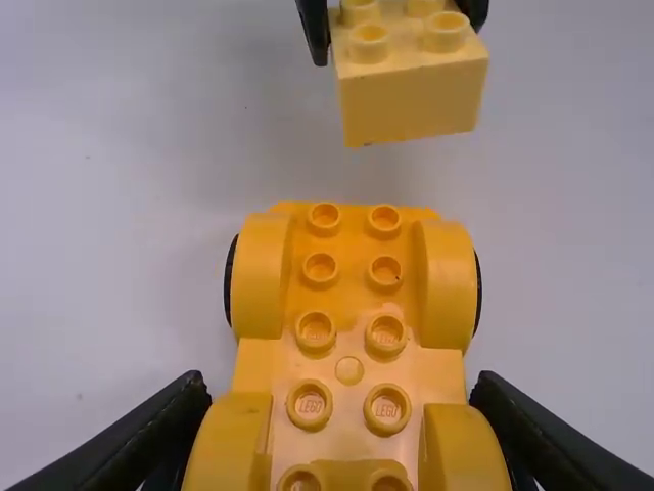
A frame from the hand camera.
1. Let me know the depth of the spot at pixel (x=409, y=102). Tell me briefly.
Estimated at 0.09 m.
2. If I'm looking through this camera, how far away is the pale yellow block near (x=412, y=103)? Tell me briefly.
I'd say 0.09 m.
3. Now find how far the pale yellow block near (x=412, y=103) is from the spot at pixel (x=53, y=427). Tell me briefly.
Estimated: 0.12 m.
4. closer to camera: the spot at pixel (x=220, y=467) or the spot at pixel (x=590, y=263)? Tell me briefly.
The spot at pixel (x=220, y=467) is nearer.
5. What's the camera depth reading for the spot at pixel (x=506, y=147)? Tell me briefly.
About 0.16 m from the camera.
